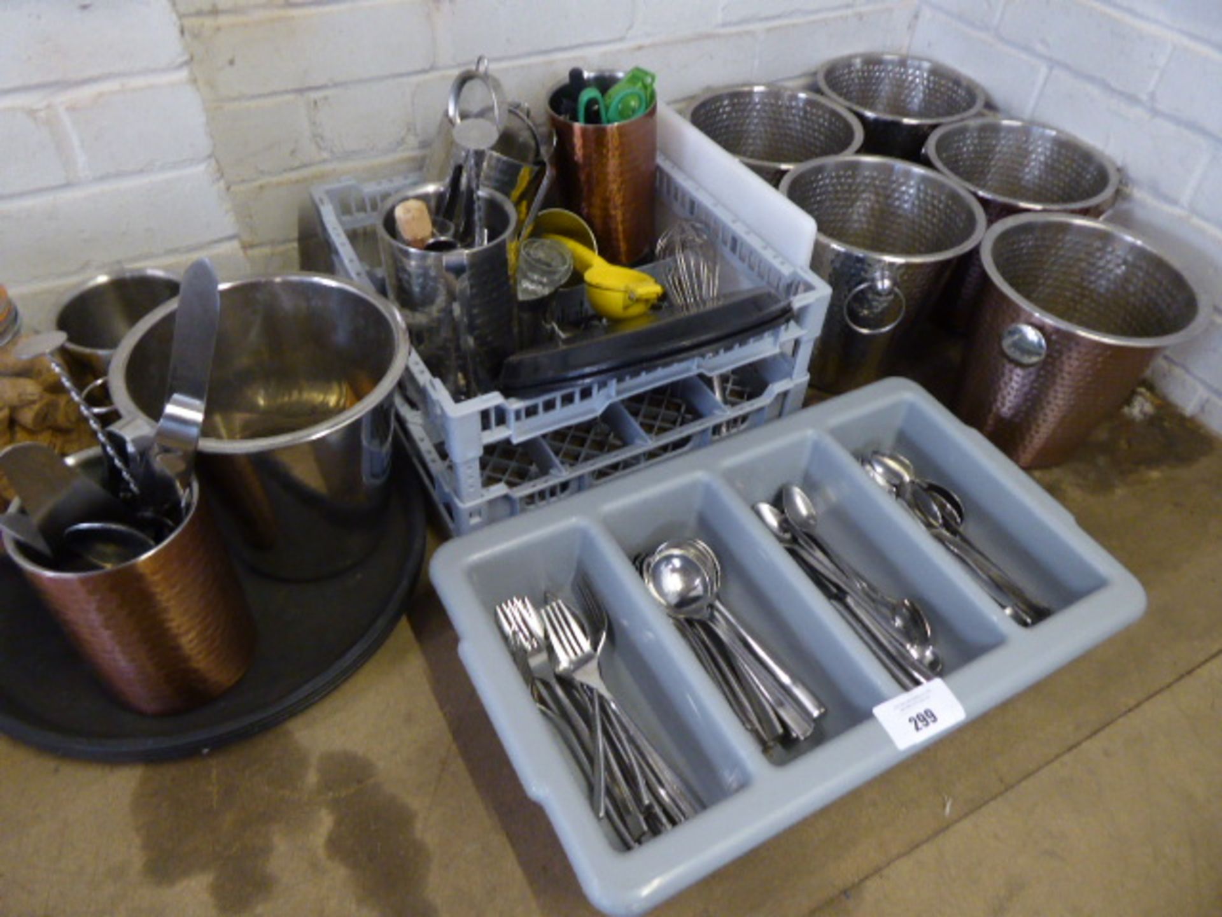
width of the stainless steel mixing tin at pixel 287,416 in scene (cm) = 21.9
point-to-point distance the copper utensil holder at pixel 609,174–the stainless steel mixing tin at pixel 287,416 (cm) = 36.0
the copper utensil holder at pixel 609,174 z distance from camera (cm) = 107.1
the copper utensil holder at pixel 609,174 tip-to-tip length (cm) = 17.9
